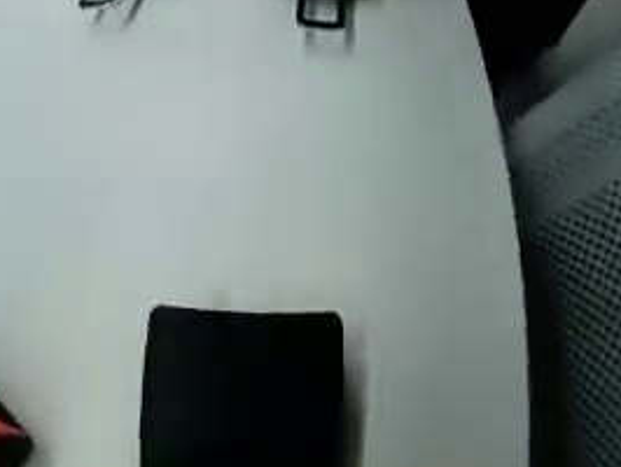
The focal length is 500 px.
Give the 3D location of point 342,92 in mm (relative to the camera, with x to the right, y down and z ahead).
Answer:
(13, -56, 193)

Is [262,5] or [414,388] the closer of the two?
[414,388]

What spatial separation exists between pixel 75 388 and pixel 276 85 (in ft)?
0.44

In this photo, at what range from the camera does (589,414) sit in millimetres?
151

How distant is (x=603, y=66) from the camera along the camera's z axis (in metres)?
0.16

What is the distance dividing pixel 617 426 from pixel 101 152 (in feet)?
0.70

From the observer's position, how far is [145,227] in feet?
0.53

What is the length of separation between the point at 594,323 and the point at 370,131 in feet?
0.36

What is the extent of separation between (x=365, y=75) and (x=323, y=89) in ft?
0.07

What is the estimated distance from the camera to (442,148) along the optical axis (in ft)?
0.61

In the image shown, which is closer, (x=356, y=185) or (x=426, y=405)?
(x=426, y=405)

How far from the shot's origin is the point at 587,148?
0.542 ft

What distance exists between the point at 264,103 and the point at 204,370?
0.11 m

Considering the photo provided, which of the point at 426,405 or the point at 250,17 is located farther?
the point at 250,17

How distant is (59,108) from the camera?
18.1 cm

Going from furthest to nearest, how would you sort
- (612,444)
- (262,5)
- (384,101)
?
(262,5) > (384,101) > (612,444)

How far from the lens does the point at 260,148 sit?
0.584ft

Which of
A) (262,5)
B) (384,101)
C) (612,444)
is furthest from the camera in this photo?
(262,5)

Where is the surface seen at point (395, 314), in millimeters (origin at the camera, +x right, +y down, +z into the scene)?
(27, 25, 155)

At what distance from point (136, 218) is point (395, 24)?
0.15 metres

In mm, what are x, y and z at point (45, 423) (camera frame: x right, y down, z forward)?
(-81, 59, 129)

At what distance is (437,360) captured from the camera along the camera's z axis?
15.0 centimetres

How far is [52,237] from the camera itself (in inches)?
6.14
